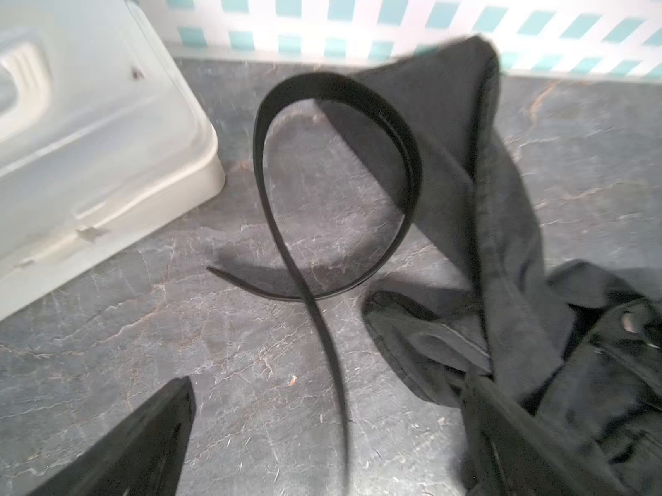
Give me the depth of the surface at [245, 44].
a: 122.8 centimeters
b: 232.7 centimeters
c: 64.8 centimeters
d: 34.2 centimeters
d

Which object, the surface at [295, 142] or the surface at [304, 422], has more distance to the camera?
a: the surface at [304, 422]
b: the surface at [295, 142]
b

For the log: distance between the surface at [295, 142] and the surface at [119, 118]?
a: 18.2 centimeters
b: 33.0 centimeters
a

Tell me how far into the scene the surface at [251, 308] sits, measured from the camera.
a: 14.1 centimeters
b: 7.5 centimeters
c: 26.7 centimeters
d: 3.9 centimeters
c

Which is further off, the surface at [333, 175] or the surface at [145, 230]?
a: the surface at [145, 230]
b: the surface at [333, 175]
b

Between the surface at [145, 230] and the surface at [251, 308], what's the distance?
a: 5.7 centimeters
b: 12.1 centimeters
b

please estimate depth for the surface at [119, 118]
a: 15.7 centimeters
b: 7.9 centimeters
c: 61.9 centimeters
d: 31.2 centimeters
a

